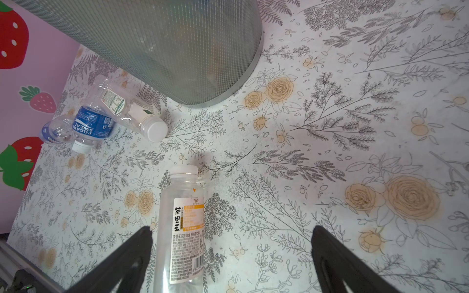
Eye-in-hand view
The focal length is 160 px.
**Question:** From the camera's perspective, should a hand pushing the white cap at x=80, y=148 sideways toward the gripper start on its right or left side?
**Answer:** left

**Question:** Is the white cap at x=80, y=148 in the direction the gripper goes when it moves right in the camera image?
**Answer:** no

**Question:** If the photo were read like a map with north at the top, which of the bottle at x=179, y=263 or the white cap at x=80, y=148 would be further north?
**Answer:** the white cap

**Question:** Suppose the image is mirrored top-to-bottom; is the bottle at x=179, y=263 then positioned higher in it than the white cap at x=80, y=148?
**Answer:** yes

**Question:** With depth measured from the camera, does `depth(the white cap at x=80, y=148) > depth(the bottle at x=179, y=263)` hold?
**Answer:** yes

